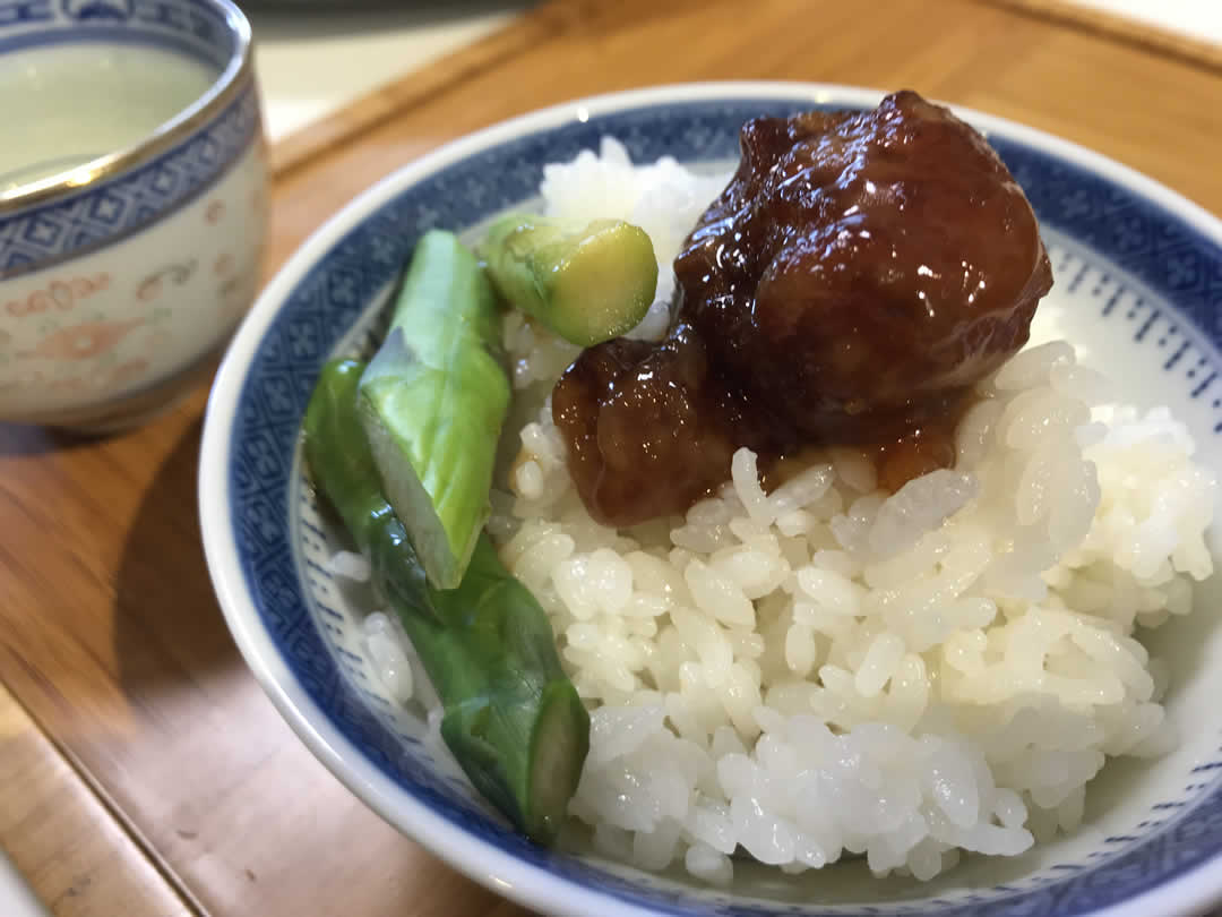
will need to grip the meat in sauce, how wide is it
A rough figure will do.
Approximately 0.03 meters.

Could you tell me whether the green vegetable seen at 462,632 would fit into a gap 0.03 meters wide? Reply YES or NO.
YES.

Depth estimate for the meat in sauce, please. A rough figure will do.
Approximately 0.13 meters.

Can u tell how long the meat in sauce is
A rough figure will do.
Approximately 0.05 meters.

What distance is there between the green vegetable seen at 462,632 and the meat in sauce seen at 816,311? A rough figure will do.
Approximately 0.05 meters.

